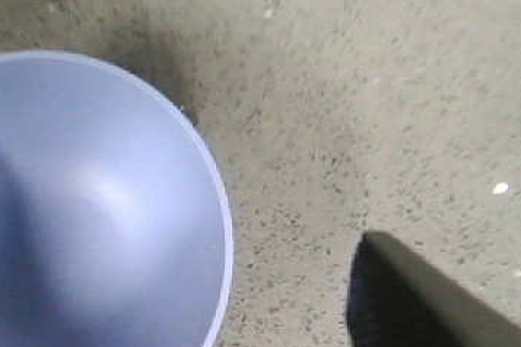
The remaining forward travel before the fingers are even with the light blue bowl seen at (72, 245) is 18 cm.
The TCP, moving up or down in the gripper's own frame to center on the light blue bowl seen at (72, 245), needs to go 10 cm down.
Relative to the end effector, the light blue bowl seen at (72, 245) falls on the left.
